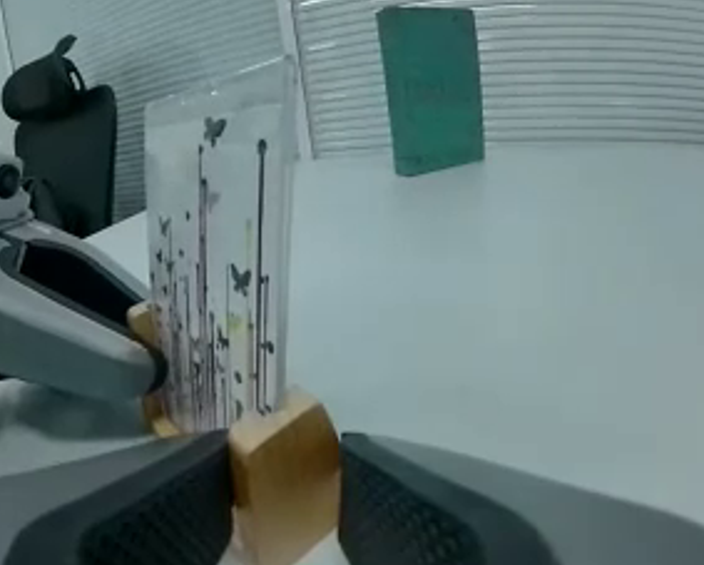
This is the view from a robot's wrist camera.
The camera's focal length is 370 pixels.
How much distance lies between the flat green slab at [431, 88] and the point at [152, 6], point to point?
I get 78.8 cm.
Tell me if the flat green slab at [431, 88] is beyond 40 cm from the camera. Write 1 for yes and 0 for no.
1
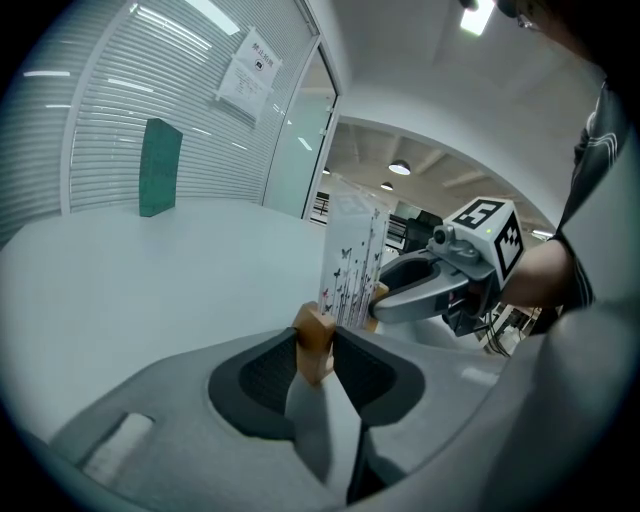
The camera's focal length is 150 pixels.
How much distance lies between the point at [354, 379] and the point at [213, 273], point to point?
I get 21.2 cm.
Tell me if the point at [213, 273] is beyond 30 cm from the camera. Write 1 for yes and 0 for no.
0
